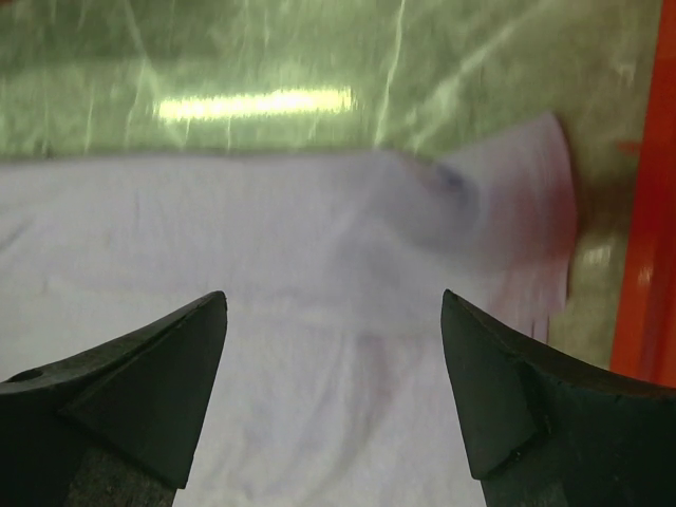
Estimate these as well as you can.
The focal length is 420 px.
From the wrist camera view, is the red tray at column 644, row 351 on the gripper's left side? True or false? False.
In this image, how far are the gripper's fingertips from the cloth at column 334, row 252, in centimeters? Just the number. 7.9
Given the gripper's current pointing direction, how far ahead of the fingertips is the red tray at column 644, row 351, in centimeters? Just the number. 1.2
